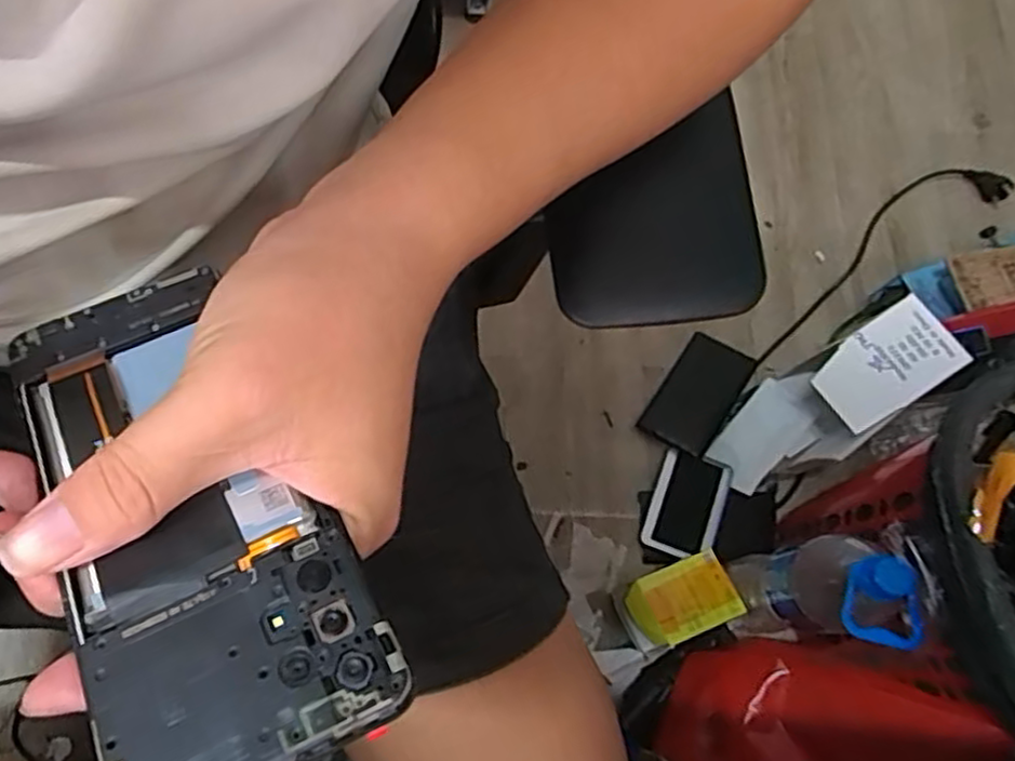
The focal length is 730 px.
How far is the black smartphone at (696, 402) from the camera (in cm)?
94.3
